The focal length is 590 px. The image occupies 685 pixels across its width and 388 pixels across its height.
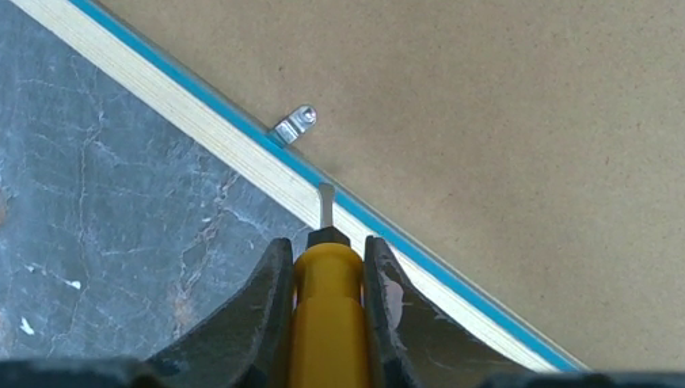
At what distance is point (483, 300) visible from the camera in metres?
0.219

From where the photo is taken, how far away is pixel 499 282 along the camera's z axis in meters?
0.216

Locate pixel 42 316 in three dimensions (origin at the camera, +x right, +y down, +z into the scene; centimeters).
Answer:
(-15.3, 6.2, 29.8)

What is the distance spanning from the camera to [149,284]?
0.890 ft

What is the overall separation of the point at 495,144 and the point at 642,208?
5.2 centimetres

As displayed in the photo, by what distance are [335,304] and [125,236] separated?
179 mm

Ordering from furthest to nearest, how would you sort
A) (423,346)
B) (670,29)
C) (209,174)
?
(209,174) → (670,29) → (423,346)

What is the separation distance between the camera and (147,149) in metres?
0.242

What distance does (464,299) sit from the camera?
0.215 meters

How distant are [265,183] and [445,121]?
0.067 m

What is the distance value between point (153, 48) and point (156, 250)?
94 millimetres

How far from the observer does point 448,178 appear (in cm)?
20.5

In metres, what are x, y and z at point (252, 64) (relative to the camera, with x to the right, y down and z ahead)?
(-0.031, -0.045, 0.205)

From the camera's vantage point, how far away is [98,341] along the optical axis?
0.966ft

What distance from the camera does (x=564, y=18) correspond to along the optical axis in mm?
174

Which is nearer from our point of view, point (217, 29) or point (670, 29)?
point (670, 29)

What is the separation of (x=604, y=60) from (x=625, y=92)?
0.040 ft

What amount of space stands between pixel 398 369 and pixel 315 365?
0.030m

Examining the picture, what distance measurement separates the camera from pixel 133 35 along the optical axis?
21.1 centimetres

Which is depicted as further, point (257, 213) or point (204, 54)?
point (257, 213)

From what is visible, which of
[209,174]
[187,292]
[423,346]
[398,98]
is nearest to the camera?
[423,346]

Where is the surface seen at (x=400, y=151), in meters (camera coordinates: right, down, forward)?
(0.020, -0.015, 0.205)
